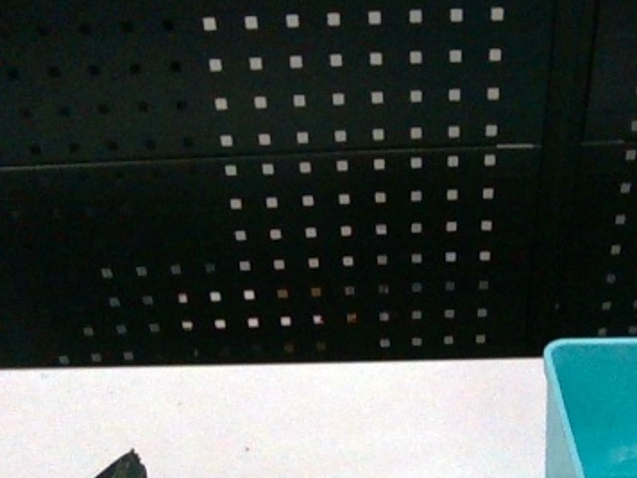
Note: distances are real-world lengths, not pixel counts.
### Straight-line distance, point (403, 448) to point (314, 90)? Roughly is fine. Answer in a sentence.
The direct distance between point (403, 448) and point (314, 90) works out to 38 centimeters.

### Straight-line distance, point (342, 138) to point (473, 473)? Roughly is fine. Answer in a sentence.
The direct distance between point (342, 138) and point (473, 473) works out to 39 centimeters.

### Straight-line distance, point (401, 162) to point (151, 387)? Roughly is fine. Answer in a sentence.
The direct distance between point (401, 162) and point (151, 387) works out to 34 centimeters.

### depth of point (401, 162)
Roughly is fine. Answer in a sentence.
Point (401, 162) lies at roughly 73 centimeters from the camera.

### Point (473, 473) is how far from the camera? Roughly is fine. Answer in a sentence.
Point (473, 473) has a depth from the camera of 42 centimeters.

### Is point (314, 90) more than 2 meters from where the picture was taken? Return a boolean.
False

